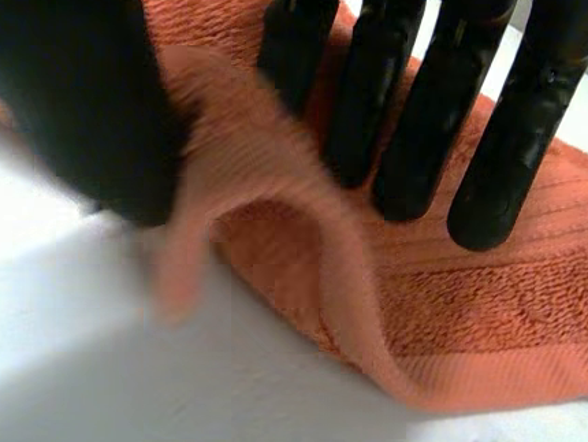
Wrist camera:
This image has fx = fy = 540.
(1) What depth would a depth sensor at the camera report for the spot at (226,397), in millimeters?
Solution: The distance between the camera and the spot at (226,397) comes out to 112mm.
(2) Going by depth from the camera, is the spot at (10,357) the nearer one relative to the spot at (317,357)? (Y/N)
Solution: Y
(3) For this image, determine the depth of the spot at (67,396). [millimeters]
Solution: From where the picture was taken, the spot at (67,396) is about 103mm away.
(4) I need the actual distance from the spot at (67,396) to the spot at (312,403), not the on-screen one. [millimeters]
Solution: A string stretched from the spot at (67,396) to the spot at (312,403) would measure 50mm.
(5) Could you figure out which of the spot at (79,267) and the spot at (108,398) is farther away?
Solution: Measured from the camera, the farther of the spot at (79,267) and the spot at (108,398) is the spot at (79,267).
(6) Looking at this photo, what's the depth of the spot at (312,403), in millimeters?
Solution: The estimated depth of the spot at (312,403) from the camera is 118mm.
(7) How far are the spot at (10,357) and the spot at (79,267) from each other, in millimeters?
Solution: The actual distance between the spot at (10,357) and the spot at (79,267) is close to 25mm.
